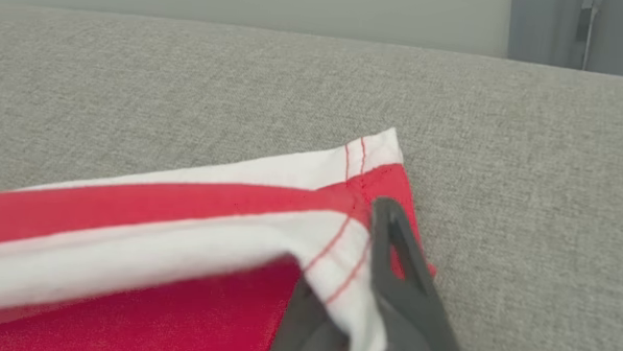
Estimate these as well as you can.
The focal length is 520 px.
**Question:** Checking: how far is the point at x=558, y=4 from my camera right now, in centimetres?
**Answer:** About 43.0 cm

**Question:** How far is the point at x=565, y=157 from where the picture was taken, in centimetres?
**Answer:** About 15.6 cm

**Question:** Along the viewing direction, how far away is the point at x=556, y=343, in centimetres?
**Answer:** About 11.7 cm

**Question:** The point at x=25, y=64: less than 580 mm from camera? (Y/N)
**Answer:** Y

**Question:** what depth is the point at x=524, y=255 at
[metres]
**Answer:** About 0.135 m

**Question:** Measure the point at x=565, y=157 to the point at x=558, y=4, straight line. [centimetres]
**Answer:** About 33.8 cm

